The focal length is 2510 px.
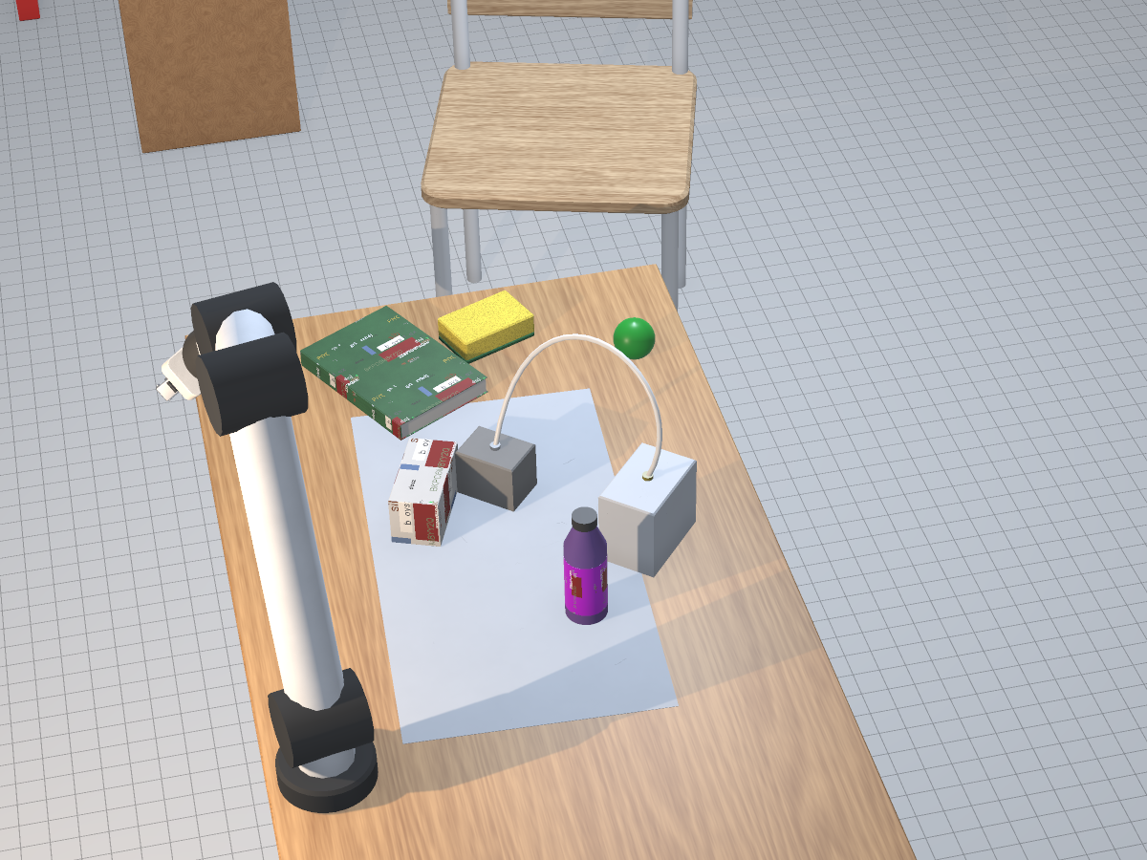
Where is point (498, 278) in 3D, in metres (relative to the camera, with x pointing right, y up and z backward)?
(-0.140, 0.282, -4.675)

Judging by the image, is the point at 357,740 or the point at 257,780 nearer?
the point at 357,740

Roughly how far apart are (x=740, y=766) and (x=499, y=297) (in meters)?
0.887

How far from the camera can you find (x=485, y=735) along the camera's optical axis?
2.854 metres

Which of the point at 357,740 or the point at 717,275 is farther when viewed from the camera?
the point at 717,275

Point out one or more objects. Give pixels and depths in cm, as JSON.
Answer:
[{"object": "box", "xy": [423, 492], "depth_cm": 307.5}, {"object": "ball", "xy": [634, 337], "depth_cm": 334.3}]

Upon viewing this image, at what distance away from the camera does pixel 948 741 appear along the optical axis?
3752 mm

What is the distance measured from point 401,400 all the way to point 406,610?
0.370 meters

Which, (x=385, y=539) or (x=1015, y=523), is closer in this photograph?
(x=385, y=539)

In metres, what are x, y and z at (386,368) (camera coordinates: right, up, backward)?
(-0.248, 0.082, -3.336)

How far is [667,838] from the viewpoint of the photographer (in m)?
2.731

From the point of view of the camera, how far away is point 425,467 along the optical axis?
3.111 meters

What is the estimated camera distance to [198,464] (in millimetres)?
4278

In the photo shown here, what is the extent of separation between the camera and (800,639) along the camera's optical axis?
296.3cm

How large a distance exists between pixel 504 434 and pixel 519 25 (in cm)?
238.8

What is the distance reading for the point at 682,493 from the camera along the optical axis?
3.051m

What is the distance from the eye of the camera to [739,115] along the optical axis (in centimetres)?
509.0

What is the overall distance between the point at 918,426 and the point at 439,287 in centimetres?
85.8
